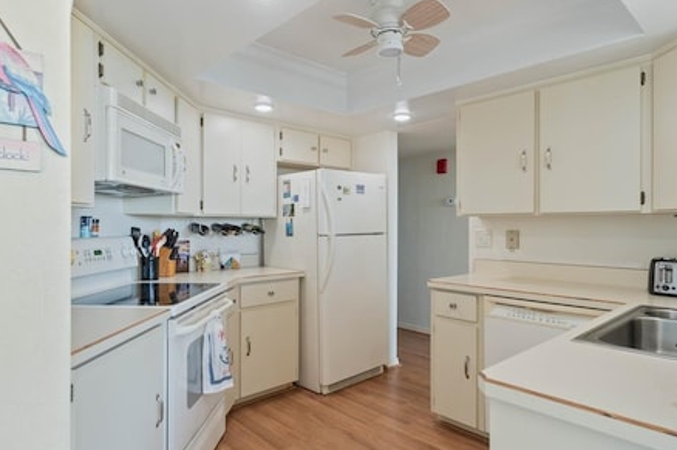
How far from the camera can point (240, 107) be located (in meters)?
2.88

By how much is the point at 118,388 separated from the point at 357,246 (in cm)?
213

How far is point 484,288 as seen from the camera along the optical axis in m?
2.35

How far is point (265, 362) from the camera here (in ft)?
9.25

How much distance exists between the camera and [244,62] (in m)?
2.57

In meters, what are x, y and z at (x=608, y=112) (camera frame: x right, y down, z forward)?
(1.45, -0.61, 2.27)

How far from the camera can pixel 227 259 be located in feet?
10.4

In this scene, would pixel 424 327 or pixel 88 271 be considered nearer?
pixel 88 271

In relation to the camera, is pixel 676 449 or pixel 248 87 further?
pixel 248 87

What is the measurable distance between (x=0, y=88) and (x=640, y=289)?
280 centimetres

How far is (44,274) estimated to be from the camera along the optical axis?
24.9 inches

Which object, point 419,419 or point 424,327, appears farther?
point 424,327

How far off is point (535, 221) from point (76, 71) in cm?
275

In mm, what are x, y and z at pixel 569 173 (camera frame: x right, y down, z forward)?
(1316, -292, 2389)

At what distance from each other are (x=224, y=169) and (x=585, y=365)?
8.18 feet

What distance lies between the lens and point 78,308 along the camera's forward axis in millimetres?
1642

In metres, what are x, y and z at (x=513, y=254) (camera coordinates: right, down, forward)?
(1.22, 0.21, 2.90)

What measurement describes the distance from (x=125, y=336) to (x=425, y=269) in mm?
3855

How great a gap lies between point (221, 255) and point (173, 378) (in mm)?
1577

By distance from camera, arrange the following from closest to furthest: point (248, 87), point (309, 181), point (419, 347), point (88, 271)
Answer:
point (88, 271)
point (248, 87)
point (309, 181)
point (419, 347)

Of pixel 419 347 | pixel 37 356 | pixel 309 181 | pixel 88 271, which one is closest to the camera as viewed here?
pixel 37 356

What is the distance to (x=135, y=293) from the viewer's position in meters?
2.06

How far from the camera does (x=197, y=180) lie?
273 centimetres
